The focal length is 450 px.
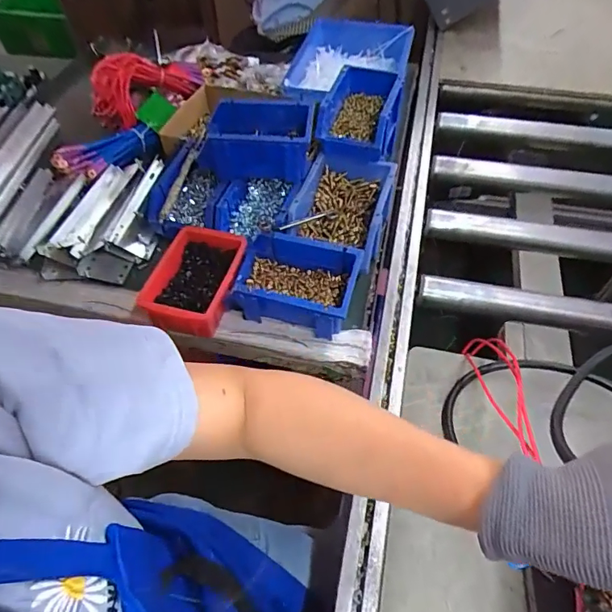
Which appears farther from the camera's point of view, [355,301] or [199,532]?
[355,301]

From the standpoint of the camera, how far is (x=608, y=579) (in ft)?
0.626

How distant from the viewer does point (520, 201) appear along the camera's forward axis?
1.121m

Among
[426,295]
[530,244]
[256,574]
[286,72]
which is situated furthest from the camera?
[286,72]

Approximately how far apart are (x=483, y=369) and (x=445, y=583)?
0.244 m

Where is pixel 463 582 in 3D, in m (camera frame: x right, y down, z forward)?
(0.157, 0.275, 0.448)

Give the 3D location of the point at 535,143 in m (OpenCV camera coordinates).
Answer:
(0.480, -0.340, 0.944)

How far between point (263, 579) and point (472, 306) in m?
0.463

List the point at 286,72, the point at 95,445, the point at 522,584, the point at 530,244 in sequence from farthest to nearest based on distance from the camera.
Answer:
the point at 286,72 > the point at 530,244 > the point at 522,584 > the point at 95,445

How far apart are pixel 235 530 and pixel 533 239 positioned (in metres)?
0.634

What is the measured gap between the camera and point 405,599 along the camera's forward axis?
1.433ft

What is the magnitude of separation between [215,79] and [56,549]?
0.897m

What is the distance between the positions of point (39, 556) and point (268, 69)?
2.924ft

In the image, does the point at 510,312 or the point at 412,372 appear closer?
the point at 412,372

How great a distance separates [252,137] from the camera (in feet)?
1.970

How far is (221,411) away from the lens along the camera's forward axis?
0.317 m

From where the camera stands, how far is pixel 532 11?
1152 millimetres

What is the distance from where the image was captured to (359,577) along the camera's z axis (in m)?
0.456

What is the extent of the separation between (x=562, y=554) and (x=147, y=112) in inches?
34.05

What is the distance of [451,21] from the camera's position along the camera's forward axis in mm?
1072

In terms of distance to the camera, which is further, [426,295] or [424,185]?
[424,185]

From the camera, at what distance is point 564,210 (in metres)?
1.106

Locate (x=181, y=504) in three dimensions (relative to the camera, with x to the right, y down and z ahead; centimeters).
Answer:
(-15.6, 24.8, 56.1)
